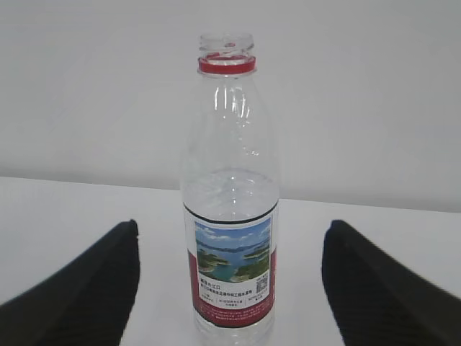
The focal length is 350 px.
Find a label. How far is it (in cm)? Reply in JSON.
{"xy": [231, 254], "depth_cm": 21.5}
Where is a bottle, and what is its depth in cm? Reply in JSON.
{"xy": [229, 176], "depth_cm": 20.0}
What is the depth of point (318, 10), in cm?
36.4
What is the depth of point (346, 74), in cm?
38.9
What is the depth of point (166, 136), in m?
0.463
